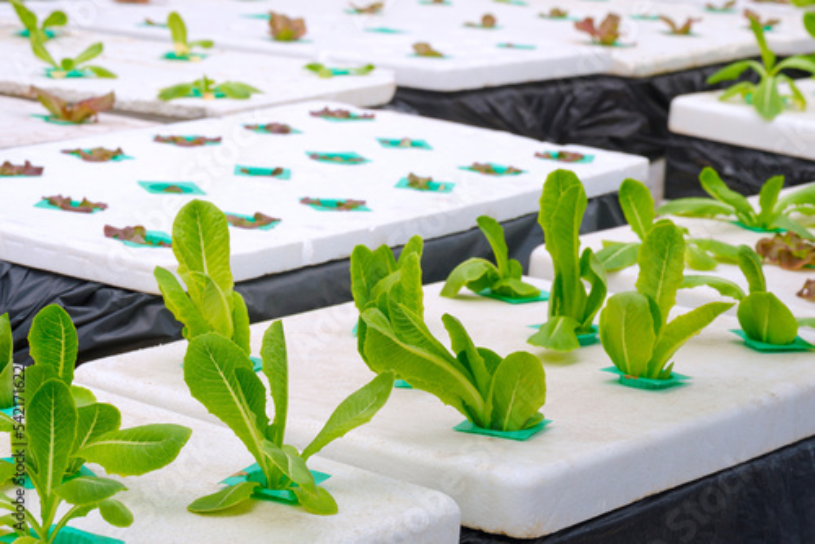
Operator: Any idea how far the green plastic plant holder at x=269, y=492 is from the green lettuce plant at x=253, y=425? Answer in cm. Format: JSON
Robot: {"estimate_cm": 4}
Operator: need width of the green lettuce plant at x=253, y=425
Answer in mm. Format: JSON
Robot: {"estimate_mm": 122}
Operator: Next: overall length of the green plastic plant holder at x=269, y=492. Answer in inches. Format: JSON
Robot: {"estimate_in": 2}
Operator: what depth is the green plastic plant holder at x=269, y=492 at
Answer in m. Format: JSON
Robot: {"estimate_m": 1.06}
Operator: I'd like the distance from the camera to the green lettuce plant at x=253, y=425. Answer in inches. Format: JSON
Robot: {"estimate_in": 42}
